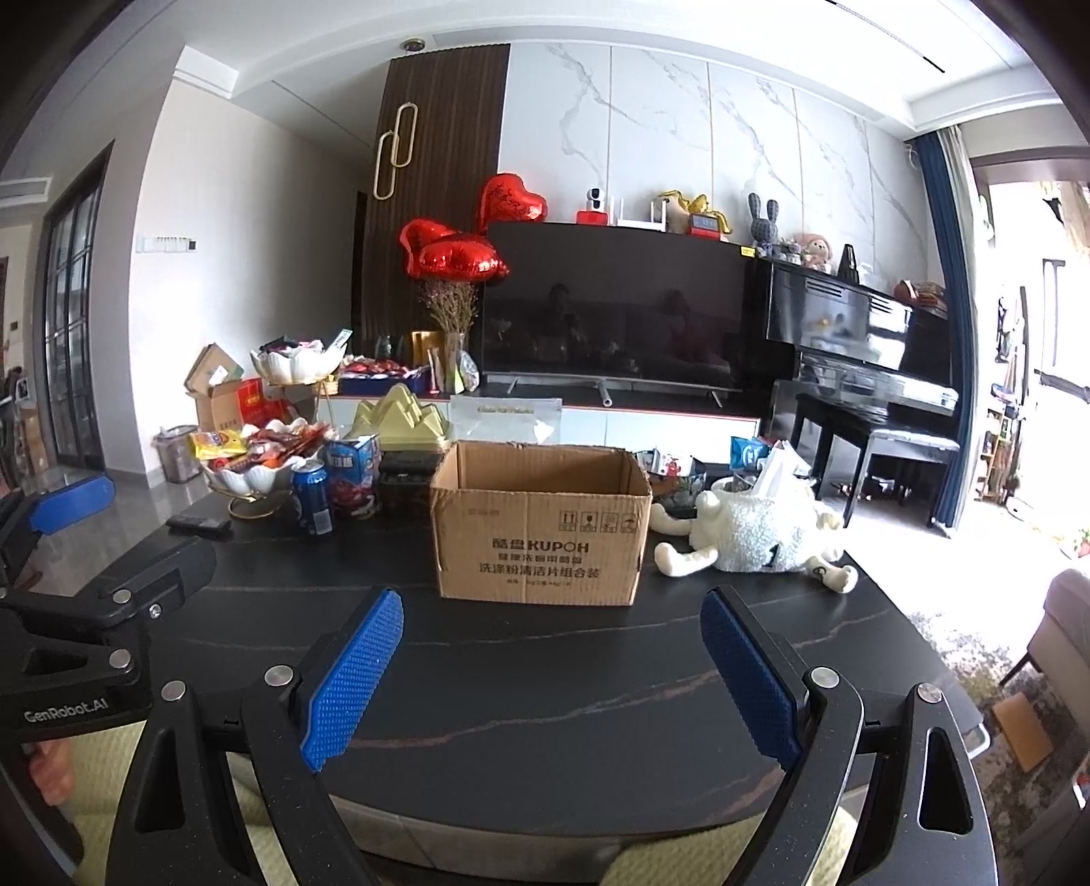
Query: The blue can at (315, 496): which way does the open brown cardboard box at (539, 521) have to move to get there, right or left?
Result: Left.
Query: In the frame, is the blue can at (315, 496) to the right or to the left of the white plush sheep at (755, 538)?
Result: Left.
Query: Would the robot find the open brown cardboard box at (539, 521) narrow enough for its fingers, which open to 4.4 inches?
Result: No.
